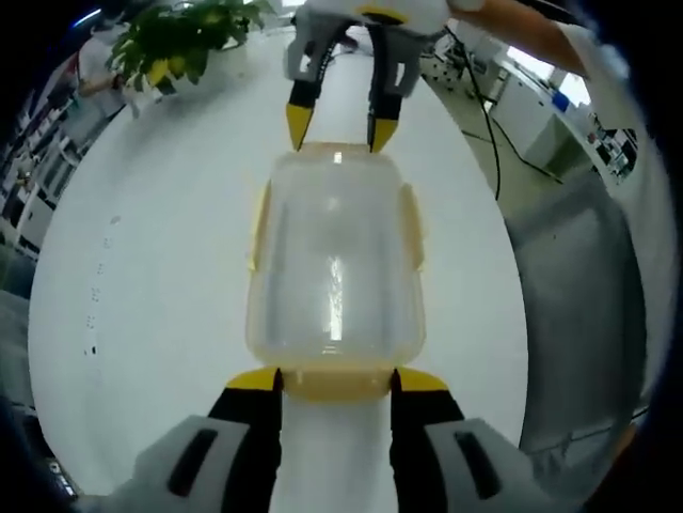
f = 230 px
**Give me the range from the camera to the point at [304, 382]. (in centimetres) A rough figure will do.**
11 cm

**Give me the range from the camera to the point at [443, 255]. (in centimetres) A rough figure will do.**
23 cm

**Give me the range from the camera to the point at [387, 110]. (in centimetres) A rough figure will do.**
15 cm

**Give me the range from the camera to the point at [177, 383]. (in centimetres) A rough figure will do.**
16 cm

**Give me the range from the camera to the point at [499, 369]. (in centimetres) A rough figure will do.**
18 cm

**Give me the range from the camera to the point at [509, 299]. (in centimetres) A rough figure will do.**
21 cm

